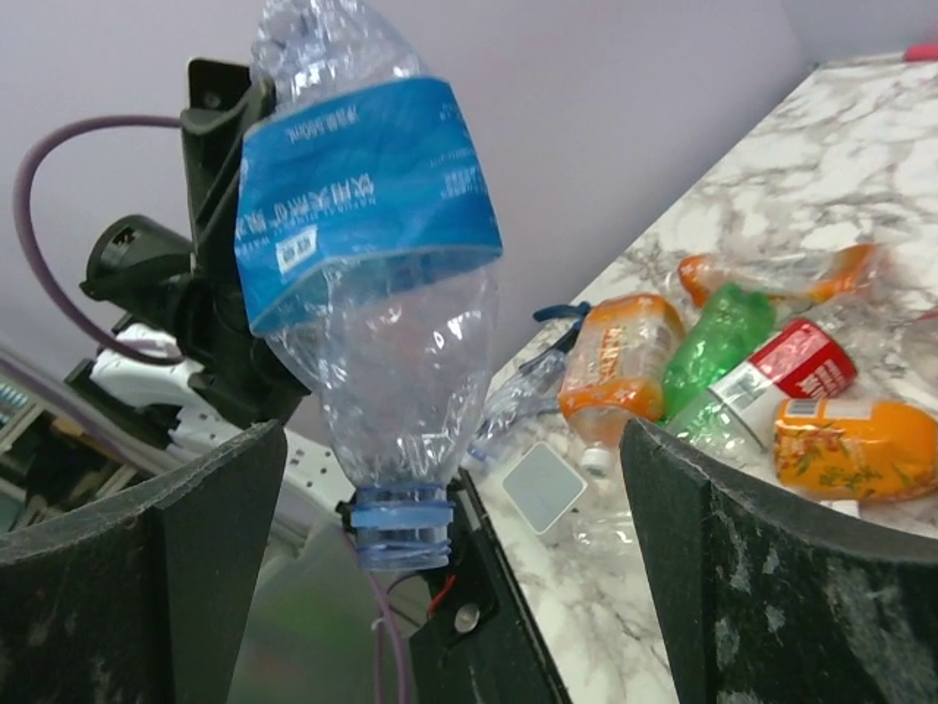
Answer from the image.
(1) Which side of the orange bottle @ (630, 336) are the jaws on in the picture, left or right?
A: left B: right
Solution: A
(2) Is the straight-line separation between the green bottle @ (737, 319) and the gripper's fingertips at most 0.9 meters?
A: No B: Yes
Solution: B
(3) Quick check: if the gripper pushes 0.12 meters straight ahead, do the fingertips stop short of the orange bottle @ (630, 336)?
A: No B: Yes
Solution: B
